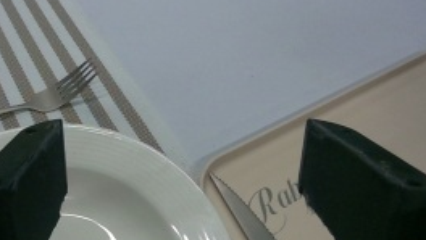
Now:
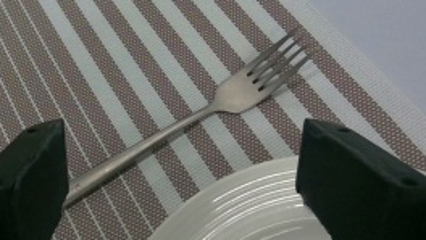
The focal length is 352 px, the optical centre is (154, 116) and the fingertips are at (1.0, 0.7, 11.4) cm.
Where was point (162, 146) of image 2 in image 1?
out of view
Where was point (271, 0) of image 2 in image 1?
[85, 43]
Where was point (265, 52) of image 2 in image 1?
[71, 72]
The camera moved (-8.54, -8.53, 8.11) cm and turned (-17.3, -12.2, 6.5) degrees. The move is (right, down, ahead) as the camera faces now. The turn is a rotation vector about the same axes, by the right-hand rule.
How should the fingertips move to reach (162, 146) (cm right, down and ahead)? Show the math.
Match in image 1: out of view, so can't triangulate
Depth ≈ 21.3 cm
Right of the camera = (x - centre x) × depth / focal length = (162 - 154) × 21.3 / 352 = 0.5 cm
Down from the camera = (y - centre y) × depth / focal length = (146 - 116) × 21.3 / 352 = 1.8 cm
From the fingertips = (right, down, depth) - fingertips = (0.5, 1.8, 21.3) - (1.0, 0.7, 11.4) = (-0.5, 1.1, 9.9) cm
Between the fingers? no
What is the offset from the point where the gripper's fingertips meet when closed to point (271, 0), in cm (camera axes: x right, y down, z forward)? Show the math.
Match in image 1: (85, 43)
Lens distortion: small
Corrected for the turn = (85, 43) rotated by (17.3, 12.2, -6.5) degrees = (143, -71)
Shift in x = 143 - 271 = -128 px
Pixels from centre = 143 - 154 = -11 px
Depth = (focal length × move right - pixels from centre × move ahead) / shift = (352 × (-8.54) - (-11) × 8.11) / (-128) = (-3006.08 - (-89.21)) / (-128) = -2916.87 / (-128) = 22.8 cm
Right of the camera = (x - centre x) × depth / focal length = (271 - 154) × 22.8 / 352 = 7.6 cm
Down from the camera = (y - centre y) × depth / focal length = (0 - 116) × 22.8 / 352 = -7.5 cm
From the fingertips = (right, down, depth) - fingertips = (7.6, -7.5, 22.8) - (1.0, 0.7, 11.4) = (6.6, -8.2, 11.4) cm
Between the fingers? no
